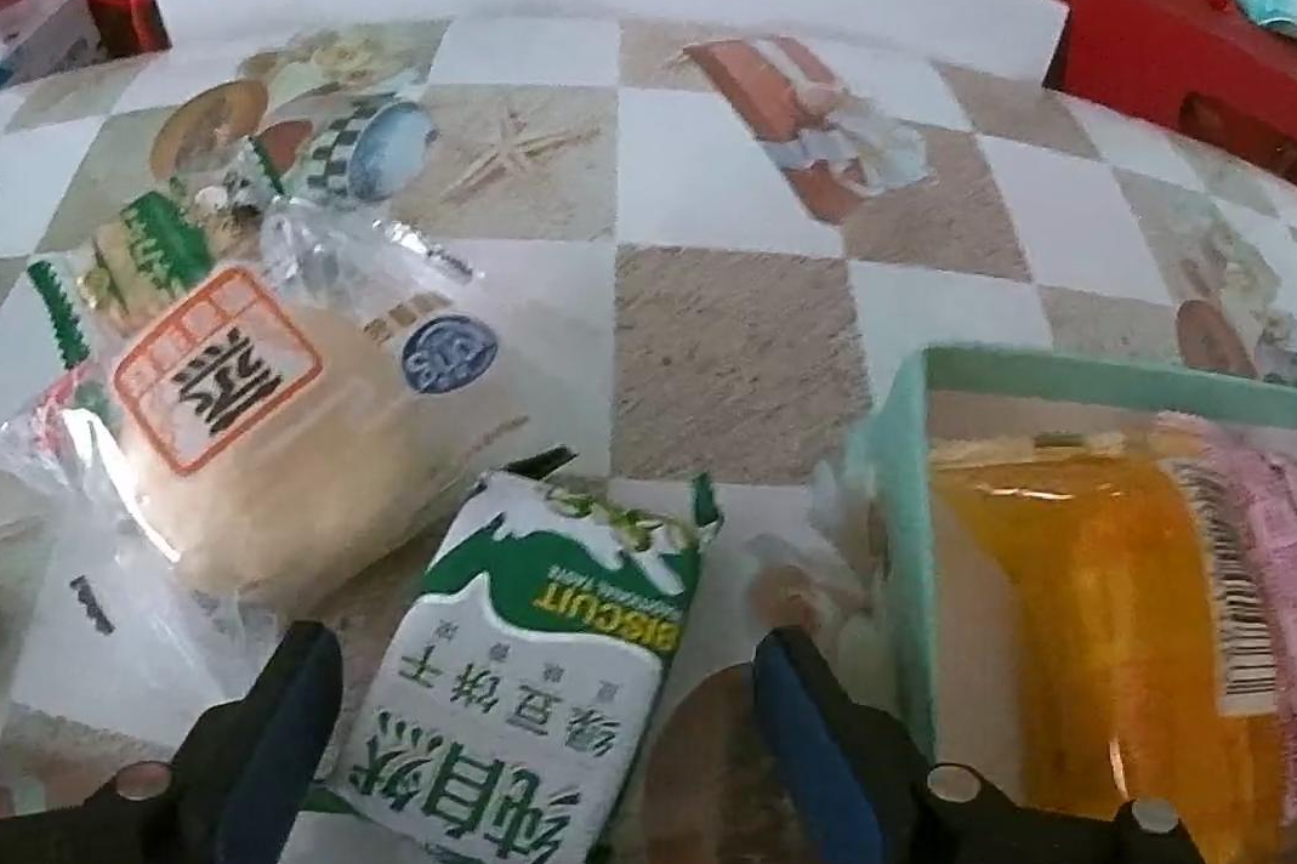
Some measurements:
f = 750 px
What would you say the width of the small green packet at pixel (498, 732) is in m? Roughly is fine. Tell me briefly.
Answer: Just about 0.04 m.
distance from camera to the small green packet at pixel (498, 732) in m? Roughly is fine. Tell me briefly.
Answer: Close to 0.10 m.
